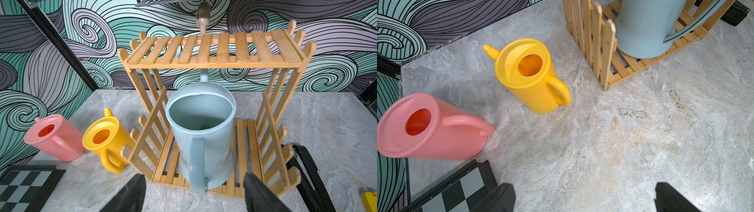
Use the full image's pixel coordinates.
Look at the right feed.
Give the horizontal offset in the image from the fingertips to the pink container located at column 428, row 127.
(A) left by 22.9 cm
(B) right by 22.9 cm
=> (A)
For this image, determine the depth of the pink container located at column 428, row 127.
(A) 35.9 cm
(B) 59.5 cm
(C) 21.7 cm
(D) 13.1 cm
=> (C)
